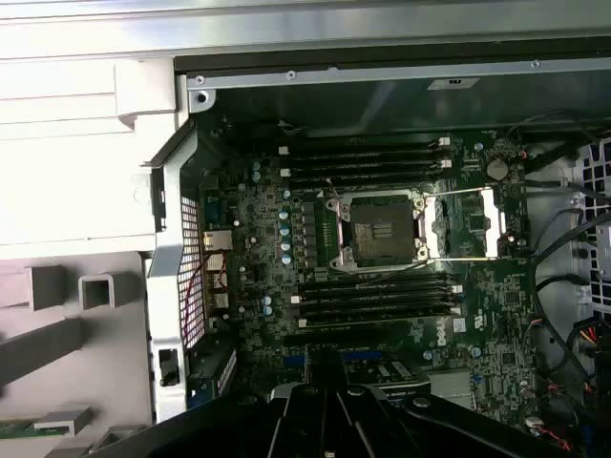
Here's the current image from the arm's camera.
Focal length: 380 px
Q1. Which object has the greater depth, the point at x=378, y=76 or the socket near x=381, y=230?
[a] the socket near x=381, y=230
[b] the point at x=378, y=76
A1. [a] the socket near x=381, y=230

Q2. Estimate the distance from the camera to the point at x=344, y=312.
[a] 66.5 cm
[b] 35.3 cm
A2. [b] 35.3 cm

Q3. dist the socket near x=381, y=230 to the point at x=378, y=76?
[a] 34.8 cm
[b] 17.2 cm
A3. [b] 17.2 cm

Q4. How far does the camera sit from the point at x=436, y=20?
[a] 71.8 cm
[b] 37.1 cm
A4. [b] 37.1 cm

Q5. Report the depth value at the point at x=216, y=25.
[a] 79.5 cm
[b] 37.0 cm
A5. [b] 37.0 cm

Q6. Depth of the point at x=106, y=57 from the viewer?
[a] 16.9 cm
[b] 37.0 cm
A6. [b] 37.0 cm

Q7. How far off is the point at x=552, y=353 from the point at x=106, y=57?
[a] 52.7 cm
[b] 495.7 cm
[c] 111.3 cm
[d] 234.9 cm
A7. [a] 52.7 cm

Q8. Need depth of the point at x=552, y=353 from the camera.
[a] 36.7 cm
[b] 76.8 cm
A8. [a] 36.7 cm

